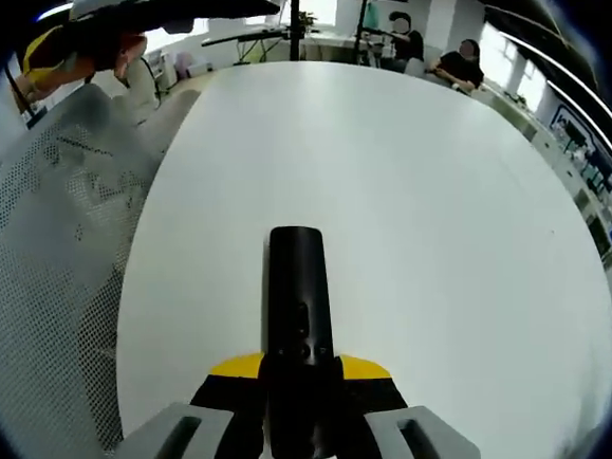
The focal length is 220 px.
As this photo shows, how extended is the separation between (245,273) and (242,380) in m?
0.09

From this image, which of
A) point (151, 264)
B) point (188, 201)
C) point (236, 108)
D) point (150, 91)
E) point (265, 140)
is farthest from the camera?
point (150, 91)

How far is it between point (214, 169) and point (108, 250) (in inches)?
5.69

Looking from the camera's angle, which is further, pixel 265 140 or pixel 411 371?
pixel 265 140

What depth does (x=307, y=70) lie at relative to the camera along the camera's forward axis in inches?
18.74

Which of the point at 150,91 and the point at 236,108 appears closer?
the point at 236,108

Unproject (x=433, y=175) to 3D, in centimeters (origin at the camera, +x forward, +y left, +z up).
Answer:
(23.5, -15.5, 6.9)

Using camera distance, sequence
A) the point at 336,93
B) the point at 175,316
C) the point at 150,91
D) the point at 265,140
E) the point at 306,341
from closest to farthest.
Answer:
the point at 306,341 → the point at 175,316 → the point at 265,140 → the point at 336,93 → the point at 150,91

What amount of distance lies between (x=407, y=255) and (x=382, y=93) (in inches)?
15.69

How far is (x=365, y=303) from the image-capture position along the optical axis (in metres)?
0.14

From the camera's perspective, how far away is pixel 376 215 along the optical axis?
0.19 meters

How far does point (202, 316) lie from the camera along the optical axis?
0.13m

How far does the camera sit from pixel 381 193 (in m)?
0.21

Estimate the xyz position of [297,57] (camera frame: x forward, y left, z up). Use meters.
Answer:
(0.676, 0.025, 0.668)

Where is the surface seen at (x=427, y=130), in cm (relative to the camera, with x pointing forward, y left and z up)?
(31.0, -20.4, 17.0)

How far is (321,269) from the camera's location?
0.14m

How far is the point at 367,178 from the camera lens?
21.9 centimetres

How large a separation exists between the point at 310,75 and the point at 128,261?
0.52m

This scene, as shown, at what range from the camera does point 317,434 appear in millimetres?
77

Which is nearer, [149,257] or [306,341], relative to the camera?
[306,341]

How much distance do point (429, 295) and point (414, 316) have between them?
0.02m

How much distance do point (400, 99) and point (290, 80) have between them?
236 millimetres

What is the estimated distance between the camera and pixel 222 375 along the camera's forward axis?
75mm
